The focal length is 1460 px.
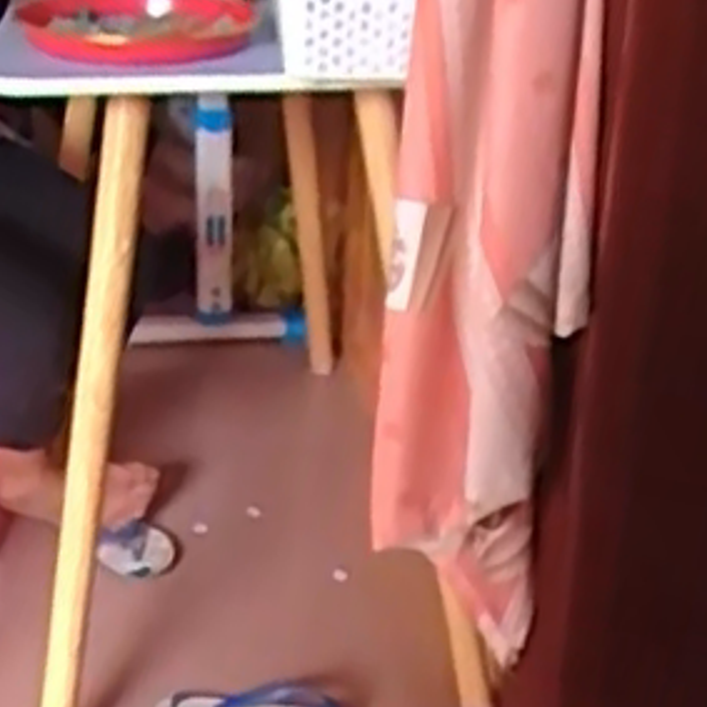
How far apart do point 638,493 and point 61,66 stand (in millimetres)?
803

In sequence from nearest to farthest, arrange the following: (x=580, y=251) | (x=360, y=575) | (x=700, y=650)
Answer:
(x=580, y=251) < (x=700, y=650) < (x=360, y=575)

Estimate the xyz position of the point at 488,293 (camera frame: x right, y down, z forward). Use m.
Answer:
(0.114, -0.050, 1.235)

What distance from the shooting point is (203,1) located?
140.8 cm

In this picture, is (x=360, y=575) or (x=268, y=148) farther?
(x=268, y=148)

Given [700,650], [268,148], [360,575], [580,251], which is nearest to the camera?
[580,251]

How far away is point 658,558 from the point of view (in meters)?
1.615

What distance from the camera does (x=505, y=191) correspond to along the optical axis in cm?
130.8

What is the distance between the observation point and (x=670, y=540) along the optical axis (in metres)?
1.613

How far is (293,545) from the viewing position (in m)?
1.925

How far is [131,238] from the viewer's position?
1.402 metres

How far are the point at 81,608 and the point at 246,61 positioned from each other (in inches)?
22.37

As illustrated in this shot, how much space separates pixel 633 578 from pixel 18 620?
33.96 inches

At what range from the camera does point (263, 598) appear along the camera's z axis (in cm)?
189.5

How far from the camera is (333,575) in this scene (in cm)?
188.6

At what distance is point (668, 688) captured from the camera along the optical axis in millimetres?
1577

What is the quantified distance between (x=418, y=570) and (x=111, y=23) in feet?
2.694

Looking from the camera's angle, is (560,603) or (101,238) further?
(560,603)

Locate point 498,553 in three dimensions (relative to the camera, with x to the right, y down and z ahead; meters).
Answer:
(0.141, 0.195, 1.421)

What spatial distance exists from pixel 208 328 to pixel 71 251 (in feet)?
2.776

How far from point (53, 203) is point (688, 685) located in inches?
33.77

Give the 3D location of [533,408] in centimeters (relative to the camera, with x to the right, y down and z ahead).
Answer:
(15.7, 4.8, 127.8)

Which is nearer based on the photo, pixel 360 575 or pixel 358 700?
pixel 358 700
